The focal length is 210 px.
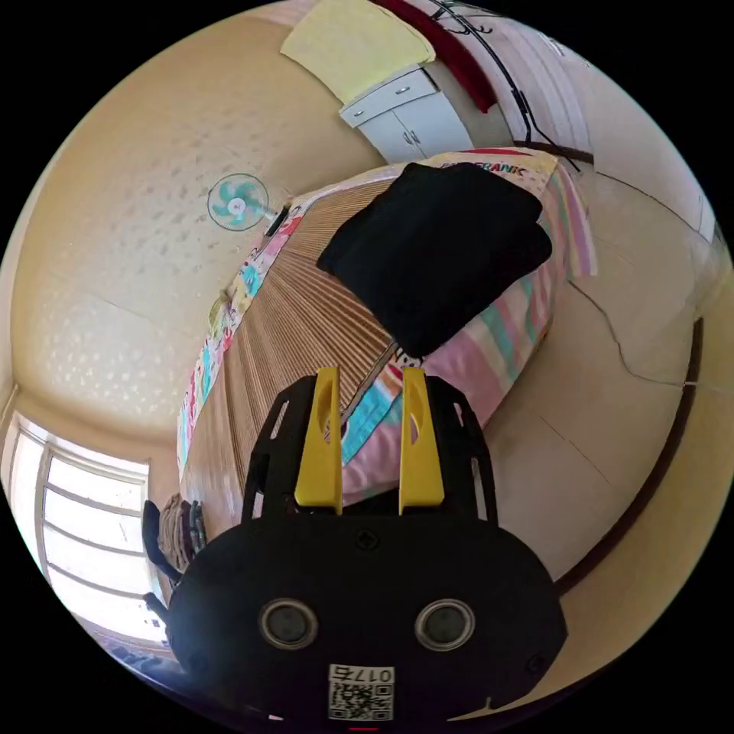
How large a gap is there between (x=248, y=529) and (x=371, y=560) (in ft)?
0.112

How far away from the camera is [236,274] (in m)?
1.359

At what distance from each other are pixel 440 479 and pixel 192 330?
1.994 metres

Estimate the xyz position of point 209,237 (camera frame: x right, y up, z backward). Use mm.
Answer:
(-1126, 970, -1097)

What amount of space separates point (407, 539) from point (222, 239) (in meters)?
1.831

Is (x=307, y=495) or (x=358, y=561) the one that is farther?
(x=307, y=495)

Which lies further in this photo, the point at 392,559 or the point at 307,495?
the point at 307,495

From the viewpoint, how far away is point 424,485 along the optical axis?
63 millimetres

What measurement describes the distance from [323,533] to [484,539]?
0.042m

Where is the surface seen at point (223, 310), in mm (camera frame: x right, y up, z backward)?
(-915, 400, -1151)

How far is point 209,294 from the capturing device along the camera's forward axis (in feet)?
4.363

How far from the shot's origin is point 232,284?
1347mm

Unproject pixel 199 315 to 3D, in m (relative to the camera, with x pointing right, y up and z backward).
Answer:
(-1.331, 0.464, -1.360)

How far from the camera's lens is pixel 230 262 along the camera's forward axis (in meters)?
1.293

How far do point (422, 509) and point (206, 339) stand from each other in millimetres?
1926

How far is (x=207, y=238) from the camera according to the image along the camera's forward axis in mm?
1092

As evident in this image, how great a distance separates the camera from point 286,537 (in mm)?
44

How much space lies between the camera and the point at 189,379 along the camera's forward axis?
154.9 cm

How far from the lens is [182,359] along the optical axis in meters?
1.435
